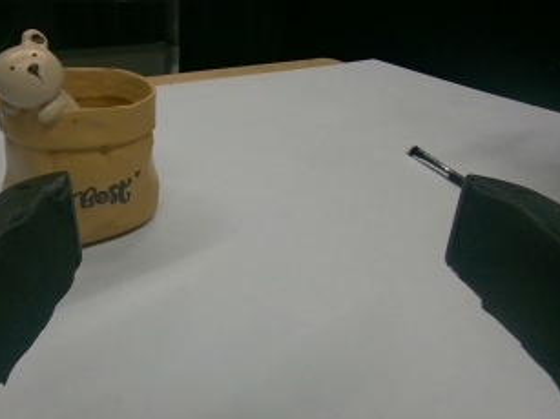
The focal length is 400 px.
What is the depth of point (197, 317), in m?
0.180
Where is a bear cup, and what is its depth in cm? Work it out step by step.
Position in the image: (81, 150)
Edges: (6, 155), (153, 105)
Span in the image = sqrt((153 - 6)^2 + (155 - 105)^2) = 155 px
True span ≈ 7.4 cm
Distance from the camera = focal length * true span / span in the image = 400 * 7.4 / 155 = 19.1 cm
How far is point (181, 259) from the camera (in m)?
0.213
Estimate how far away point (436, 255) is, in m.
0.235
